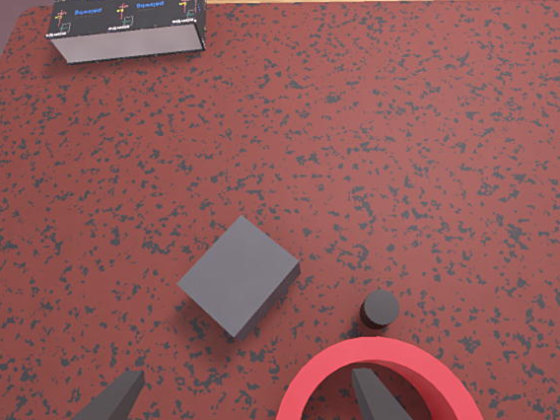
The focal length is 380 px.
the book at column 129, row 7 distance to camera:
13 in
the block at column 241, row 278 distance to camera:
9 in
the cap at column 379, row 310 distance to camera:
8 in
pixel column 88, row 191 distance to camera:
11 in
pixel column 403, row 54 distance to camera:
12 in
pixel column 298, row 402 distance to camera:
7 in
